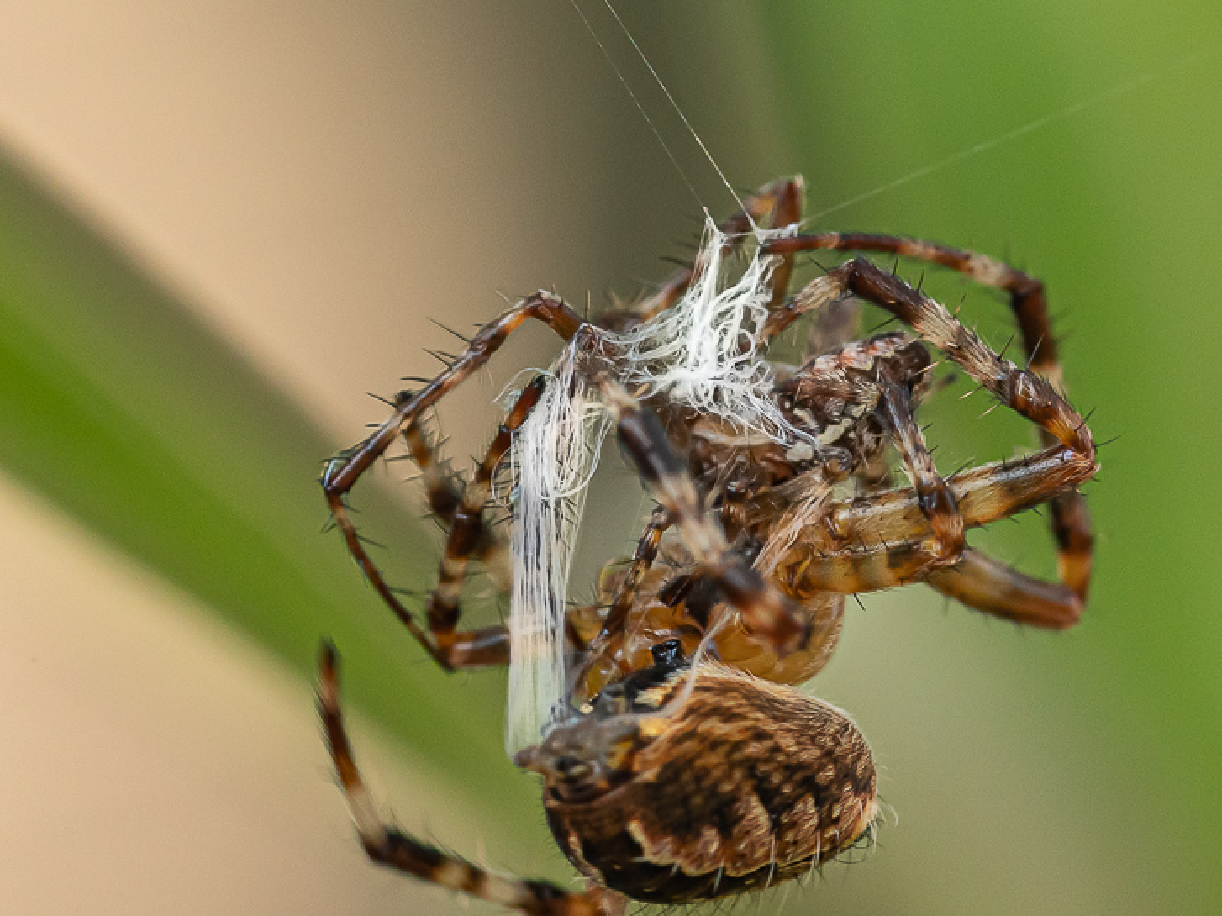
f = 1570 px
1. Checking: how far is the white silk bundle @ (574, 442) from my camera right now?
about 1.4 inches
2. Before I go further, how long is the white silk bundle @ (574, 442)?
about 0.5 inches
